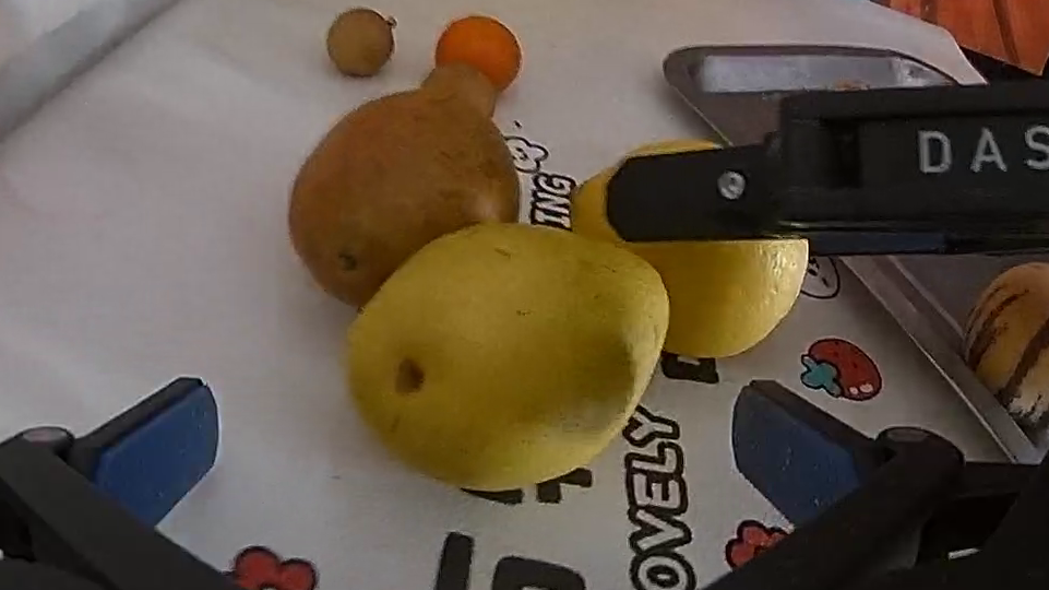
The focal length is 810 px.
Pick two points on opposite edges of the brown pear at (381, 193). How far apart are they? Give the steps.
Physical size: about 5.7 cm
Opposite edges: (291, 243), (498, 130)
Size in pixels = sqrt((498 - 291)^2 + (243 - 130)^2) = 236 px
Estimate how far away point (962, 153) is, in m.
0.100
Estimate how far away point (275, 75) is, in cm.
29.1
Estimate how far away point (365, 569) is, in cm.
14.3
